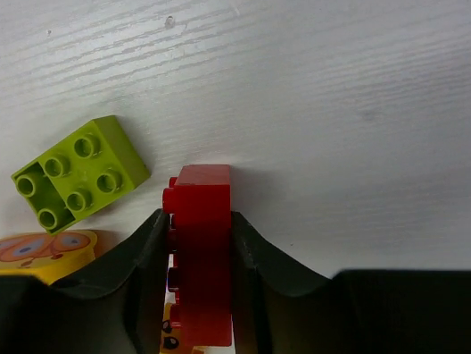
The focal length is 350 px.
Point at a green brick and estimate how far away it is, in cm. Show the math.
Location: (95, 166)
Edges: (30, 204), (130, 144)
Span in the image = √((130 − 30)² + (204 − 144)²) = 117 px
Physical span ≈ 4.9 cm
Depth = focal length × physical span / span in the image = 350 × 4.9 / 117 = 14.7 cm
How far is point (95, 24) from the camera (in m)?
0.143
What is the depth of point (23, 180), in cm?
14.5
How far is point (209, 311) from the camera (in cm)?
12.7
